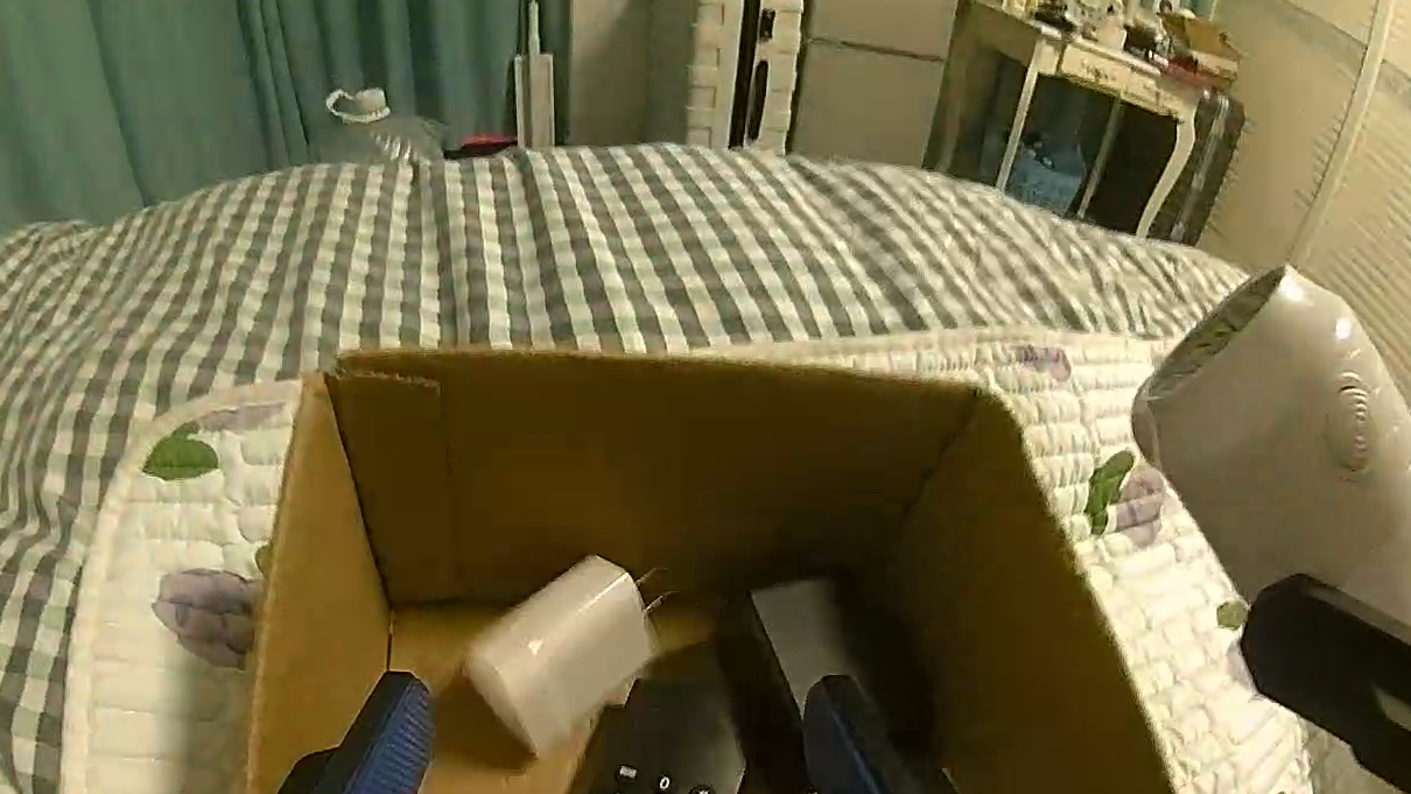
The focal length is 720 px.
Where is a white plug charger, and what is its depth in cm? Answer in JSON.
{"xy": [559, 651], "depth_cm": 20.4}
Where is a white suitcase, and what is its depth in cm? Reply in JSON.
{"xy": [736, 54], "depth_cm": 139.1}
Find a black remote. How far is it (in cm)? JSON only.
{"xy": [666, 767], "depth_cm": 20.3}
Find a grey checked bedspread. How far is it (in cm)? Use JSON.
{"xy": [57, 357], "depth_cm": 27.7}
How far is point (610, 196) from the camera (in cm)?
37.4
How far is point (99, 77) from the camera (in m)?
0.866
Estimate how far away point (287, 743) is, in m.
0.120
